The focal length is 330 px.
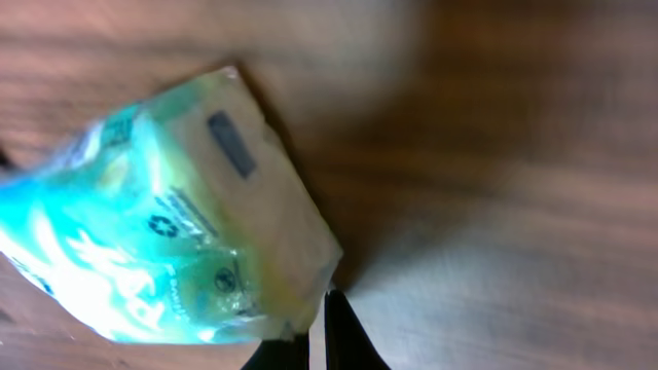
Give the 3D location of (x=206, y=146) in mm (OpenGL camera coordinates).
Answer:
(-22, 7, -61)

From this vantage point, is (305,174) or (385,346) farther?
(385,346)

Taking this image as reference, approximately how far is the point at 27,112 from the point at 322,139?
0.274ft

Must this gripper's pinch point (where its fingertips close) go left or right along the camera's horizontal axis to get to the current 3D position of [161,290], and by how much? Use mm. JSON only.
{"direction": "left", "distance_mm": 32}

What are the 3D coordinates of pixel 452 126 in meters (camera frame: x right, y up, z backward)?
(0.024, 0.011, -0.063)

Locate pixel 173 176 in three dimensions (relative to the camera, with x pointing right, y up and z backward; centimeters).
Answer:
(-2.7, 0.1, -5.8)

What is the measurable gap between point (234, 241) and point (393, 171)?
0.116 feet

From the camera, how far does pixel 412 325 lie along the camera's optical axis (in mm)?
99

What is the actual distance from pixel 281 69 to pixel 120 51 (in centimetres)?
3.7

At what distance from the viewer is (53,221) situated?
6.6 cm

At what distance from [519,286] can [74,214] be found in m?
0.099

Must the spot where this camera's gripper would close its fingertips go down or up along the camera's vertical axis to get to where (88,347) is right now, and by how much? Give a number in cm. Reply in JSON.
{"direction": "down", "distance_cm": 5.6}

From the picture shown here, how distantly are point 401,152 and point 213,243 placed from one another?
41mm

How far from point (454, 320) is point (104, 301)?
87 millimetres

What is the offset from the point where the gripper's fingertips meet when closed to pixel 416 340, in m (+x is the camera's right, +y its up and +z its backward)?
(0.028, -0.014, -0.008)

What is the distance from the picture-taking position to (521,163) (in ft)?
0.207

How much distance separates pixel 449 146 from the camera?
6.5 centimetres

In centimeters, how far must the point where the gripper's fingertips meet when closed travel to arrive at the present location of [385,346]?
3.0

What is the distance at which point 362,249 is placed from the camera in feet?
0.283

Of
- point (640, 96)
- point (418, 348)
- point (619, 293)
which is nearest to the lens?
point (640, 96)

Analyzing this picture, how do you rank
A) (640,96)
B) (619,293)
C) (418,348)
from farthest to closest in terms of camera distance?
(418,348) > (619,293) > (640,96)

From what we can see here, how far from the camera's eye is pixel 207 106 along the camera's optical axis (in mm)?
62

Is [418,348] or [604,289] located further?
[418,348]

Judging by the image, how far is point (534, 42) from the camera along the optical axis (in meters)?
0.052

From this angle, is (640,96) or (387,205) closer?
(640,96)

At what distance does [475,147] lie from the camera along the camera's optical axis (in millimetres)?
64

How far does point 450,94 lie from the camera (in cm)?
5.9
